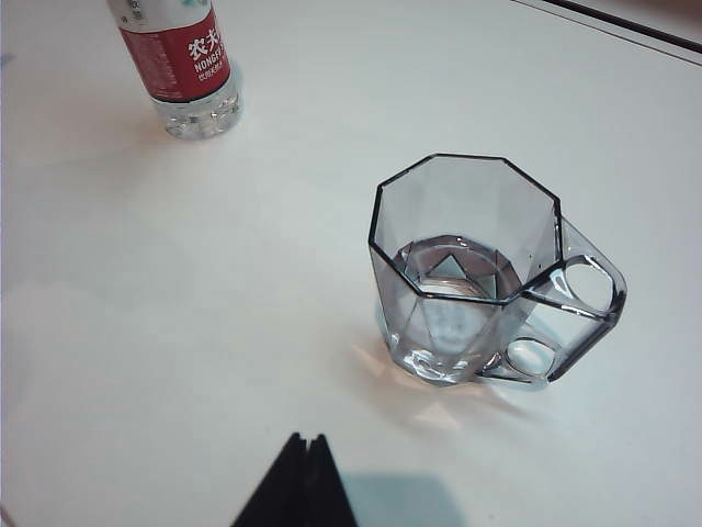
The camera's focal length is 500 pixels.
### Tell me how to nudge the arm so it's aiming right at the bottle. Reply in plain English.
Shift 4.5 inches to the left and 0.8 inches up.

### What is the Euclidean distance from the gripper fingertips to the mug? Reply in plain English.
The mug is 8.2 inches away.

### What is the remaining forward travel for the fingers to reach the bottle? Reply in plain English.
11.5 inches along the approach axis.

